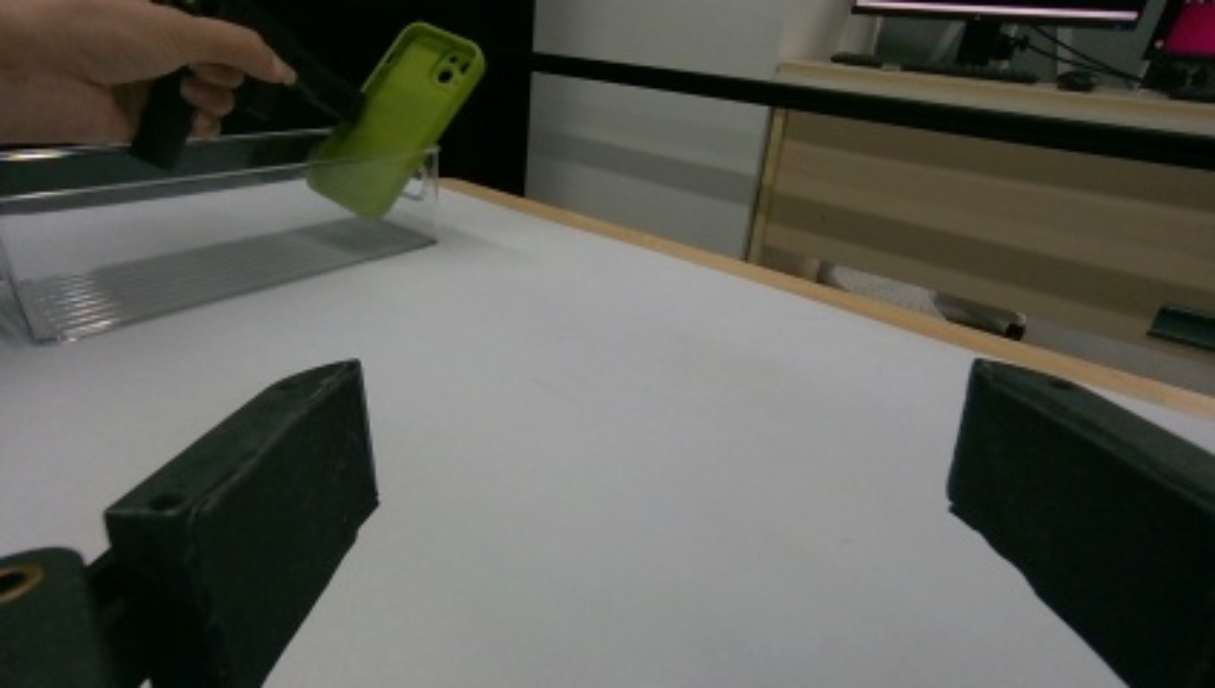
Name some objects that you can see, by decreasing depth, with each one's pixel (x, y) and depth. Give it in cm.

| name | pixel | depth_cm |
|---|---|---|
| black keyboard | [846, 58] | 148.5 |
| clear plastic container | [84, 262] | 31.1 |

